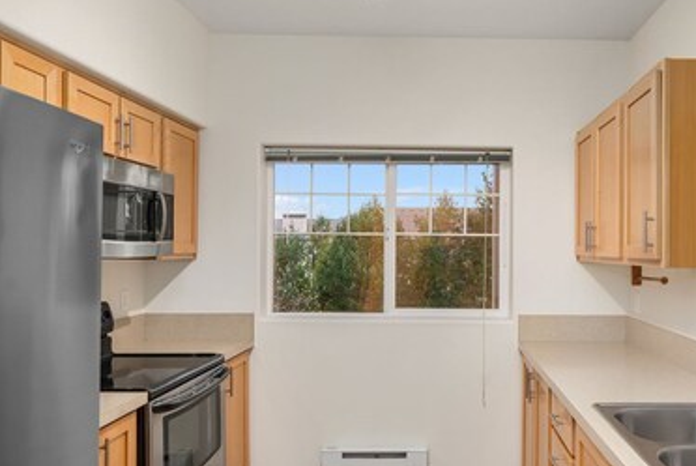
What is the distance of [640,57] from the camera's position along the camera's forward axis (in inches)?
123

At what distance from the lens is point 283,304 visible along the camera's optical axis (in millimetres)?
3792

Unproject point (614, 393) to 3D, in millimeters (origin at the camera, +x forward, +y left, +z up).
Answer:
(2113, -992, -600)

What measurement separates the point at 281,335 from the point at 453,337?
3.32 feet

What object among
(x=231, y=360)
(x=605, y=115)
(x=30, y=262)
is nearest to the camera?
(x=30, y=262)

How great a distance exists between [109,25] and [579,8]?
7.11ft

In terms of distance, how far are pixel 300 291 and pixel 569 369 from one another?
5.75 feet

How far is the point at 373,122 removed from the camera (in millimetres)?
3585

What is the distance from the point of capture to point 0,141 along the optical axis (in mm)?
1240

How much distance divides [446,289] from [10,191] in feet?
8.91

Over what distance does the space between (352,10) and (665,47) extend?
159 centimetres

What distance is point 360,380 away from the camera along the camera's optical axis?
3.59 meters

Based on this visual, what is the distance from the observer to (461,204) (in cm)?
366

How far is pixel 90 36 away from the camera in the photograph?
2529 millimetres

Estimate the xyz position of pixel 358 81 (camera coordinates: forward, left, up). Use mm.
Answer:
(3603, -77, 889)

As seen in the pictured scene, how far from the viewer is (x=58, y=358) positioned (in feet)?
4.53

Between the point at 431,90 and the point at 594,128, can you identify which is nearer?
the point at 594,128

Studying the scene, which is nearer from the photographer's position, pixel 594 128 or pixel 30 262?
pixel 30 262

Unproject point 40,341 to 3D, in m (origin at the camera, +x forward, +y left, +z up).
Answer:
(1.32, 0.60, -0.22)

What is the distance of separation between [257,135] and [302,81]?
1.35 ft

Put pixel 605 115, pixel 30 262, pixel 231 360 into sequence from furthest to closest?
pixel 231 360
pixel 605 115
pixel 30 262

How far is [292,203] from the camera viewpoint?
12.5 ft
